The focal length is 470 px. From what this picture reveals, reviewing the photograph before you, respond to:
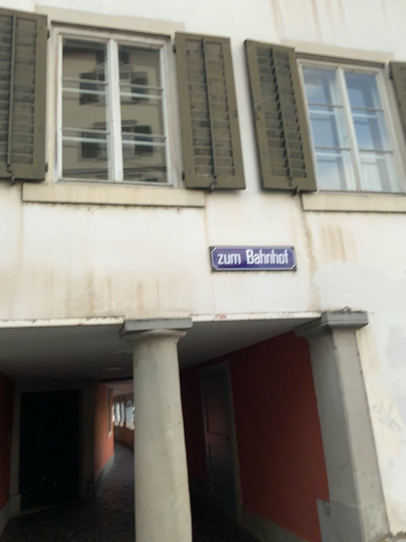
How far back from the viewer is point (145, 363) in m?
3.49

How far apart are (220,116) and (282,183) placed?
2.61 feet

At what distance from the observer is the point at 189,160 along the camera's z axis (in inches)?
155

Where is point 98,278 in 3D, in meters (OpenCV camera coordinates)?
(-0.78, 0.06, 3.53)

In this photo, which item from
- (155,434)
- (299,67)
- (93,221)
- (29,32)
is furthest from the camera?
(299,67)

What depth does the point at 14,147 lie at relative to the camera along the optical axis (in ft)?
11.8

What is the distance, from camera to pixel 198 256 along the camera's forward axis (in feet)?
12.4

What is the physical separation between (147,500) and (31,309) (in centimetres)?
153

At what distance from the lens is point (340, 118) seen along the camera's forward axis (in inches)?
186

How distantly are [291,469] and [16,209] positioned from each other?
353 cm

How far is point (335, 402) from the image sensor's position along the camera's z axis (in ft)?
12.8

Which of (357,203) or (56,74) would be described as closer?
(56,74)

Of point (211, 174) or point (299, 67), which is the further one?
point (299, 67)

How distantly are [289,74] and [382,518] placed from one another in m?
3.88

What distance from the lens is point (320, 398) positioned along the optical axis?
407 cm

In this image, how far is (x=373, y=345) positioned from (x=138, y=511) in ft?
7.43

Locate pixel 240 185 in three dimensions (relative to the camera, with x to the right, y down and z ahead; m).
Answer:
(0.32, -0.73, 4.04)

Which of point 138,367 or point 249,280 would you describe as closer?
point 138,367

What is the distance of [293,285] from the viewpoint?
12.9ft

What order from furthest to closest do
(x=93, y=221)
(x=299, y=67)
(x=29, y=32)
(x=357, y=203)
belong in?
(x=299, y=67), (x=357, y=203), (x=29, y=32), (x=93, y=221)

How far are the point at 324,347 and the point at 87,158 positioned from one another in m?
2.53

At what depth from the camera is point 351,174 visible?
4.55 metres

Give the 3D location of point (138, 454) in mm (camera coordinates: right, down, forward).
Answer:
(-456, 1288, 3340)
